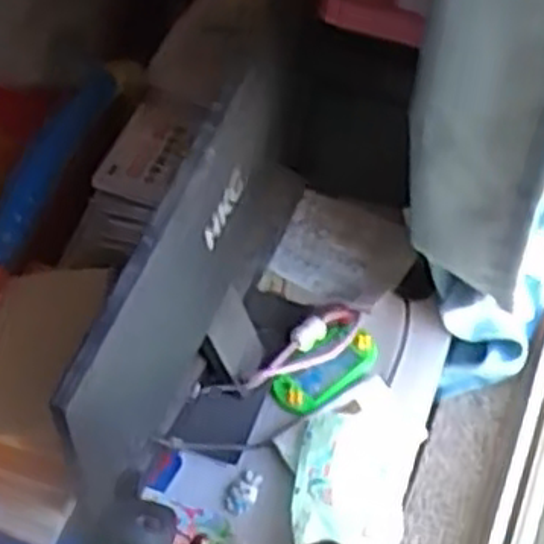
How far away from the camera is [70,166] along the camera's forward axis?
1.314 meters

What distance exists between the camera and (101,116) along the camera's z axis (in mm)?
1333

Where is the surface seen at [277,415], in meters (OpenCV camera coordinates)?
(0.006, 0.171, 1.104)

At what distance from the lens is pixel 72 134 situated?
1.339 meters

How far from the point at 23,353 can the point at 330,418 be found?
0.350 m

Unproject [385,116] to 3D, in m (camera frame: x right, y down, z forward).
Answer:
(0.130, -0.180, 1.108)

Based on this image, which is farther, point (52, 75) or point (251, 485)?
point (52, 75)

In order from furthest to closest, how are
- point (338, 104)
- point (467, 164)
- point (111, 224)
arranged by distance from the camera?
point (111, 224), point (338, 104), point (467, 164)

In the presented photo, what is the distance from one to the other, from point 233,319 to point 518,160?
44.3 cm

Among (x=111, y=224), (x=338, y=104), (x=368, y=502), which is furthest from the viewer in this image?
(x=111, y=224)

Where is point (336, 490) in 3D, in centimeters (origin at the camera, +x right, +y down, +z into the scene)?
(6.9, 23.2, 98.2)

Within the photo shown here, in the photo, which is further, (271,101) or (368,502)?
(271,101)

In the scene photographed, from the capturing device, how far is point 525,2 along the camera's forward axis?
1.947 ft

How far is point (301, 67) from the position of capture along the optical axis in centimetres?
111.8

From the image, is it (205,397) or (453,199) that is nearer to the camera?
(453,199)

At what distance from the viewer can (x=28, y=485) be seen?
3.130 feet

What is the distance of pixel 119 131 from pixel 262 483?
21.74 inches

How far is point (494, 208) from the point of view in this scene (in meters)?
0.751

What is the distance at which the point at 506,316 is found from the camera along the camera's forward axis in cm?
113.4

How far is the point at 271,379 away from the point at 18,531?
13.34 inches

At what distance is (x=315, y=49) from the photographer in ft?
3.580

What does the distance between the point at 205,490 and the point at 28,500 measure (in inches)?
8.18

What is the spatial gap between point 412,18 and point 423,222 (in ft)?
0.910
